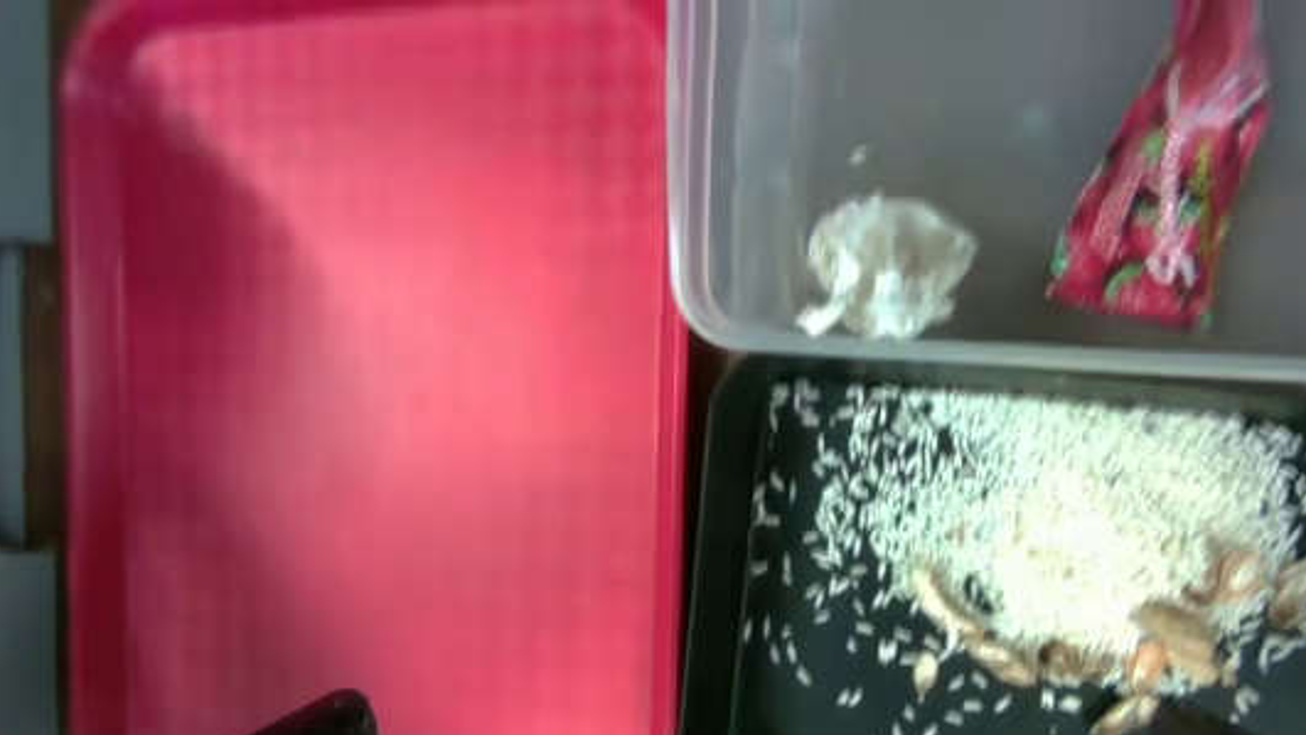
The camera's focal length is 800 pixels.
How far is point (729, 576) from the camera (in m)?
0.30
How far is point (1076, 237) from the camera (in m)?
0.27
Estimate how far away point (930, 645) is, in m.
0.30
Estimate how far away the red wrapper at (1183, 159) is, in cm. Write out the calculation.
True size ≈ 4.3 cm
Edge pixels: (1116, 139), (1243, 177)
Size in the image = √((1243 - 1116)² + (177 - 139)²) = 133 px
Distance = focal length · true size / size in the image = 800 · 4.3 / 133 = 25.9 cm
